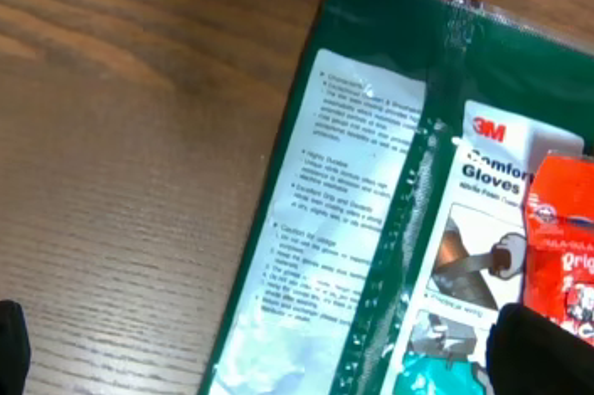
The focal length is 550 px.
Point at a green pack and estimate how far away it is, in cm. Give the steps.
Position in the image: (436, 88)
Edges: (261, 196), (518, 280)
Apparent size = √((518 − 261)² + (280 − 196)²) = 270 px
Real size ≈ 11.6 cm
Depth = focal length × real size ÷ apparent size = 550 × 11.6 ÷ 270 = 23.6 cm
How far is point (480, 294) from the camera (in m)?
0.23
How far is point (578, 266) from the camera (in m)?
0.22
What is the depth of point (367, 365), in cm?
23.2
